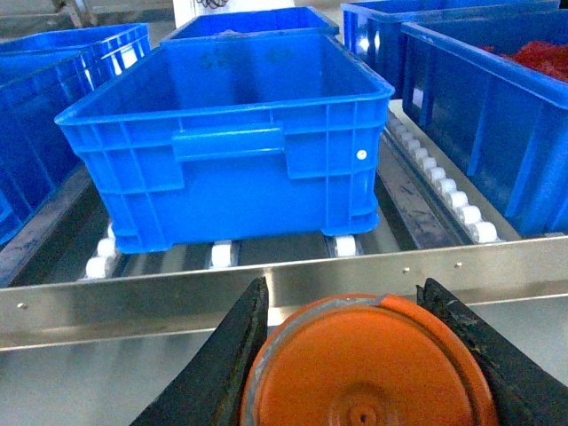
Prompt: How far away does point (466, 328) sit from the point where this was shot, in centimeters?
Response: 7.4 cm.

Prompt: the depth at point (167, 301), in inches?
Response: 14.3 in.

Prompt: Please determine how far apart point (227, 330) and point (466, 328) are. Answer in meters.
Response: 0.051 m.

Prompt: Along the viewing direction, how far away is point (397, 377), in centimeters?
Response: 6.5 cm.

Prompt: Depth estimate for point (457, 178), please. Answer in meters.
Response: 0.562 m.

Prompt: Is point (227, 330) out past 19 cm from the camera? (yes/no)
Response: No.

